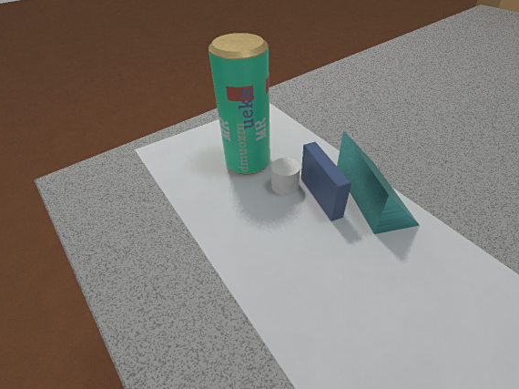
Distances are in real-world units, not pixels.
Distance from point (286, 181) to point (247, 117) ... 2.9 inches
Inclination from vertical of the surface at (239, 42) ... 90 deg
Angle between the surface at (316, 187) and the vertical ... 0 deg
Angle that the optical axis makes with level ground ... 44 deg
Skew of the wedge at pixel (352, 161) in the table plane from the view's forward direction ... 9 deg
